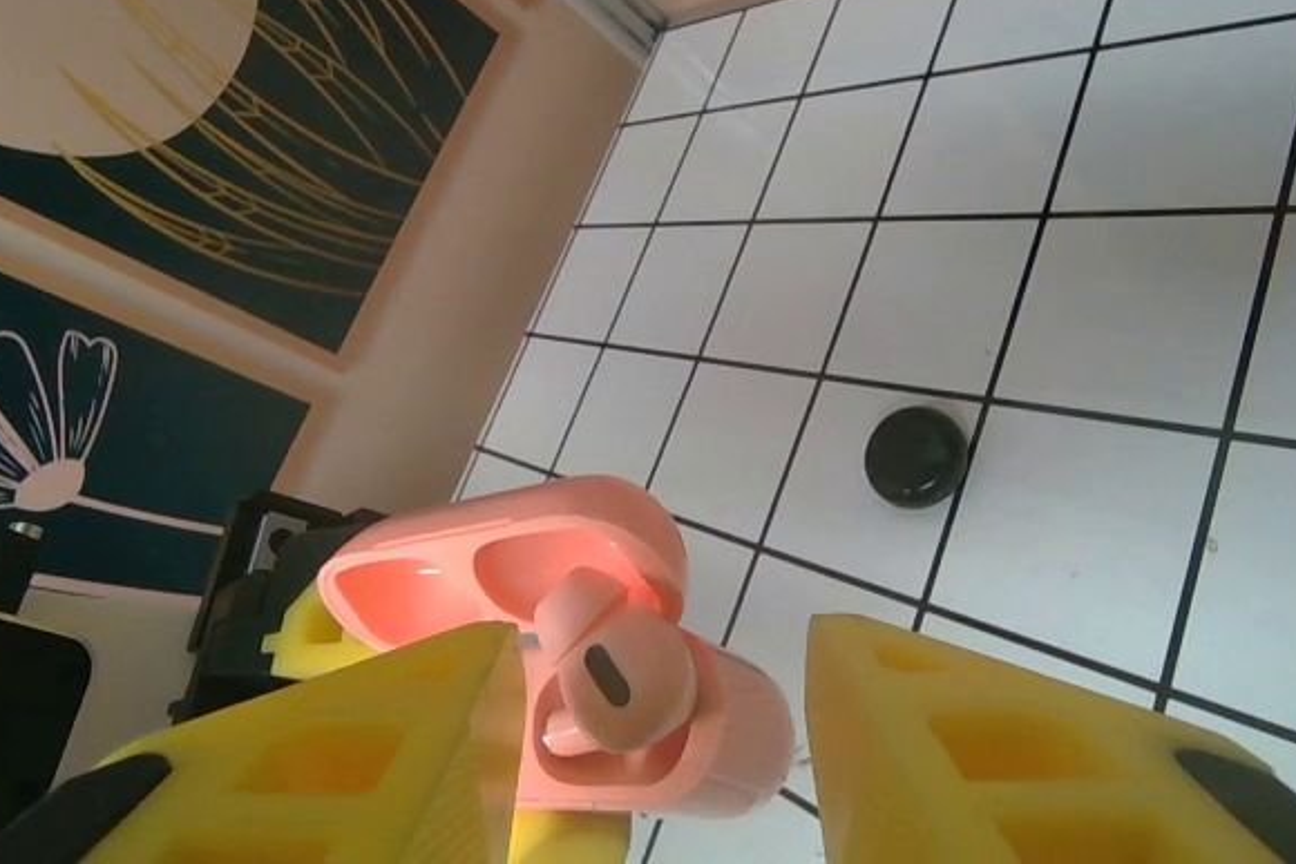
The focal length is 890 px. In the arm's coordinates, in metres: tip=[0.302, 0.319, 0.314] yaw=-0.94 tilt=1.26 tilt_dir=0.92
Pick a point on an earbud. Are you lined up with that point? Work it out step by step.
Earbud: at (624, 661)
Where the gripper would land if lowered straight down: (677, 667)
Error right in the image ~ -0.005 m
Error up in the image ~ 0.001 m
Image right, in the arm's axes = (cos(yaw), sin(yaw)) = (cos(-0.94), sin(-0.94)) = (0.590, -0.808)
Image up, in the arm's axes = (-sin(yaw), cos(yaw)) = (0.808, 0.590)
Move = error right * image right + error up * image up = -0.005 * (0.590, -0.808) + 0.001 * (0.808, 0.590) = (-0.002, 0.005) m
Target = tip + move = (0.302, 0.319) + (-0.002, 0.005) = (0.300, 0.324) m
Length of the move = sqrt((-0.002)**2 + 0.005**2) = 0.005 m
Lined up (within 0.02 m)? 0.005 < 0.02, so yes
